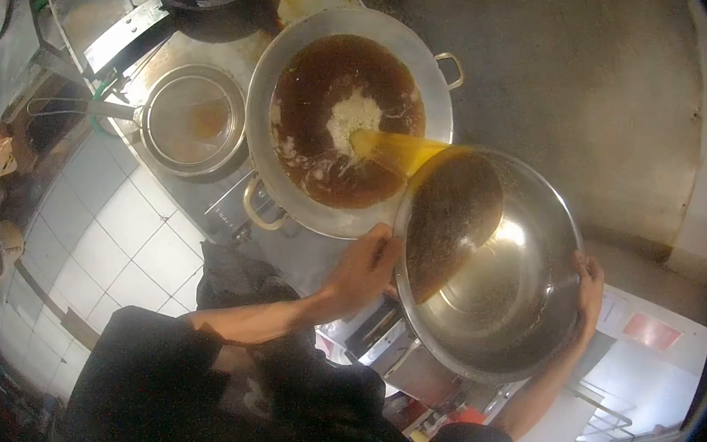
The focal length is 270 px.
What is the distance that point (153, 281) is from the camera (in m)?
1.048

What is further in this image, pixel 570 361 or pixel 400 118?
pixel 400 118

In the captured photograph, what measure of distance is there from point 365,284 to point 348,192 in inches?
12.30

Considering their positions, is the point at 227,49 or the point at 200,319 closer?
the point at 200,319

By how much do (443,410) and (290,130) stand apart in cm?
222.4

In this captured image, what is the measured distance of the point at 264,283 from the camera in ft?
1.683

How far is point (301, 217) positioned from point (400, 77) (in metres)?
0.391

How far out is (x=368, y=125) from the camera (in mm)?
544

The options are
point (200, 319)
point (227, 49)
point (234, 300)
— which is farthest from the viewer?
point (227, 49)

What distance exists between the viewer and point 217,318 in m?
0.267

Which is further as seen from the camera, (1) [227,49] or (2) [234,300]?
(1) [227,49]

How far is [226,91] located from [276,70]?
199 mm

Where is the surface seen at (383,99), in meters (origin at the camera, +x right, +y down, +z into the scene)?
(0.069, -0.267, 0.546)

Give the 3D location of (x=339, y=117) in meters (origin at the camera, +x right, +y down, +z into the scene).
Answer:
(-0.027, -0.206, 0.508)

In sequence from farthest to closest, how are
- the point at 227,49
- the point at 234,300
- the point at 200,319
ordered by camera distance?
the point at 227,49 → the point at 234,300 → the point at 200,319

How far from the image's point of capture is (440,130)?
2.022ft

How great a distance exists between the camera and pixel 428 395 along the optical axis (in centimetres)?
166.2

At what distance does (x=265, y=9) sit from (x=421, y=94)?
472 millimetres

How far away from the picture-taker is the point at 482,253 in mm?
475

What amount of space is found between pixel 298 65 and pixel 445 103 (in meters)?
0.368

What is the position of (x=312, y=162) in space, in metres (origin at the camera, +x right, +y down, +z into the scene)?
(-0.079, -0.113, 0.506)

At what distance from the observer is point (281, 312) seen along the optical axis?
271 mm

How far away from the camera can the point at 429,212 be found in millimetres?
381
